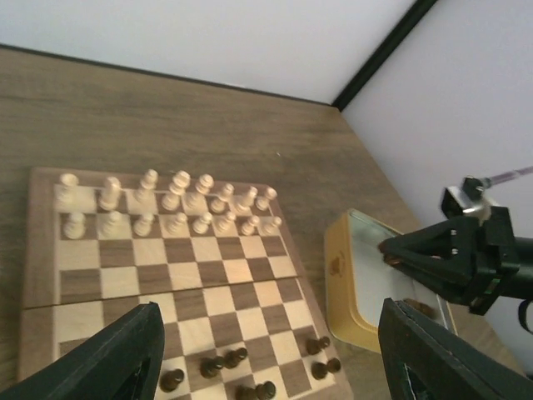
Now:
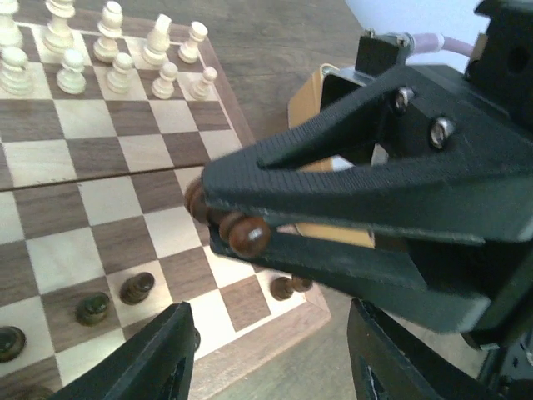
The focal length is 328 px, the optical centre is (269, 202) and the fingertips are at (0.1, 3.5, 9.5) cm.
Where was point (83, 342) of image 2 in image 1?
[204, 388]
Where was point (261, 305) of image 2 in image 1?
[305, 381]
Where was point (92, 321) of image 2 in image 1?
[209, 375]
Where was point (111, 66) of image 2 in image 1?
[220, 216]
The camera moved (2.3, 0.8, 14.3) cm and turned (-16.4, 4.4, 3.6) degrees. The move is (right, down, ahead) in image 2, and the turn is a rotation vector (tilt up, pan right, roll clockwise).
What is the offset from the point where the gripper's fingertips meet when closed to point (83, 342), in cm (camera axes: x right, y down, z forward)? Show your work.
Match in image 1: (204, 388)
Lens distortion: small
With the camera's turn undone = (204, 388) rotated by (16.4, -4.4, -3.6) degrees = (194, 285)
Parallax in x = 194 - 83 = 111 px
Pixels from centre = 194 - 269 = -75 px
Depth = (focal length * move right - pixels from centre * move ahead) / parallax = (328 * 2.3 - (-75) * 14.3) / 111 = (754.4 - (-1072.5)) / 111 = 1826.9 / 111 = 16.5 cm
Right of the camera ≈ -9.6 cm
Down from the camera ≈ 7.1 cm
From the fingertips = (right, down, depth) - fingertips = (-9.6, 7.1, 16.5) - (0.1, 3.5, 9.5) = (-9.7, 3.6, 7.0) cm
Between the fingers? no
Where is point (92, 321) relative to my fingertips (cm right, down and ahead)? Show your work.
Match in image 1: (209, 375)
Lens distortion: small
With the camera's turn undone = (209, 375) rotated by (16.4, -4.4, -3.6) degrees = (197, 274)
Parallax in x = 197 - 92 = 105 px
Pixels from centre = 197 - 269 = -72 px
Depth = (focal length * move right - pixels from centre * move ahead) / parallax = (328 * 2.3 - (-72) * 14.3) / 105 = (754.4 - (-1029.6)) / 105 = 1784 / 105 = 17.0 cm
Right of the camera = (x - centre x) * depth / focal length = (92 - 269) * 17.0 / 328 = -9.2 cm
Down from the camera = (y - centre y) * depth / focal length = (321 - 202) * 17.0 / 328 = 6.2 cm
From the fingertips = (right, down, depth) - fingertips = (-9.2, 6.2, 17.0) - (0.1, 3.5, 9.5) = (-9.3, 2.7, 7.5) cm
Between the fingers? no
